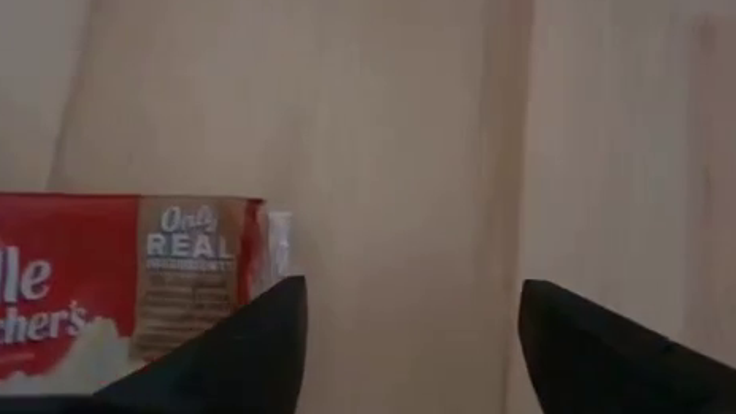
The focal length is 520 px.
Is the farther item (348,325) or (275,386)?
(348,325)

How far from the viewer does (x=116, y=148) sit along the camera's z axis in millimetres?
150

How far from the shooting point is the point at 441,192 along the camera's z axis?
145 mm

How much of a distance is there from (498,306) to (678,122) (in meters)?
0.074

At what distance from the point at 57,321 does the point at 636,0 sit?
0.610ft

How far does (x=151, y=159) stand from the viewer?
0.490 feet

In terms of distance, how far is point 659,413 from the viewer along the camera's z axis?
0.203ft

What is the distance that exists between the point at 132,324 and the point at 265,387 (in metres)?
0.073

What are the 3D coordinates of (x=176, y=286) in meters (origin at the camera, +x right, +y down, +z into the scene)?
(-0.050, 0.021, 0.134)

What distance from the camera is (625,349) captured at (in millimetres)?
70

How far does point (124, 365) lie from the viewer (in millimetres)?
132

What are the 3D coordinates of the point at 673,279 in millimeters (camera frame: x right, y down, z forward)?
(83, 20, 138)

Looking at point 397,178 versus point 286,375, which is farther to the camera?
point 397,178

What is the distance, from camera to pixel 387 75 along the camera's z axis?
5.96 inches

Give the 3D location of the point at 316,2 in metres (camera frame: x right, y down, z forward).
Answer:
(-0.016, -0.062, 0.156)

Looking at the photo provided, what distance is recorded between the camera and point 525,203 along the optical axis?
0.143 metres

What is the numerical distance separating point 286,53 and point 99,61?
57 mm

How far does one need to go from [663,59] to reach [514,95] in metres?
0.045

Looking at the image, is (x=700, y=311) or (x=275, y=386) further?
(x=700, y=311)

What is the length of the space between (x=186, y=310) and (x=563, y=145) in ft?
0.371

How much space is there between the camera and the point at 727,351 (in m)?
0.134
